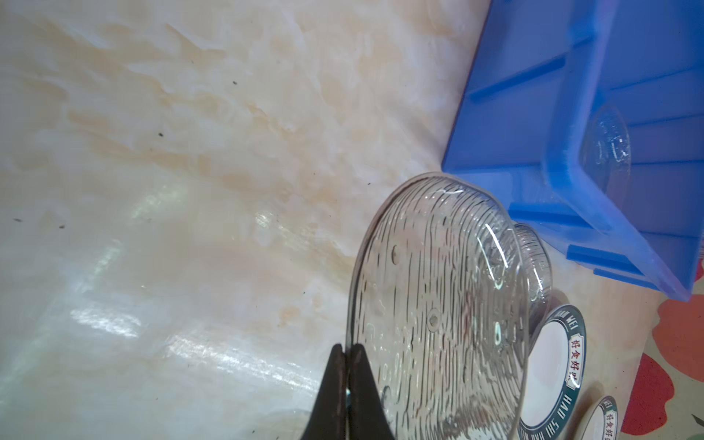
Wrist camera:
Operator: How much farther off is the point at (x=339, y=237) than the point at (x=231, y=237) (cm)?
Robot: Approx. 3.4cm.
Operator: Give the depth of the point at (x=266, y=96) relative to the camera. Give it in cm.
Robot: Approx. 14.9cm.
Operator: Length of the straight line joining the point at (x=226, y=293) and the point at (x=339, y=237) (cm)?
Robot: Approx. 8.0cm.
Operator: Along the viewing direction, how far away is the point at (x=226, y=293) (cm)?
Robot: Approx. 14.8cm.
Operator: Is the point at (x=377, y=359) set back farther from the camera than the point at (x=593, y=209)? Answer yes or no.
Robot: No.
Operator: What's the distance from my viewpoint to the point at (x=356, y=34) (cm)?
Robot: Approx. 17.3cm.
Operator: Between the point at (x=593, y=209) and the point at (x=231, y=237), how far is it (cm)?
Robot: Approx. 22.1cm.
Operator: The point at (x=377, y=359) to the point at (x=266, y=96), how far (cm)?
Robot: Approx. 14.9cm.
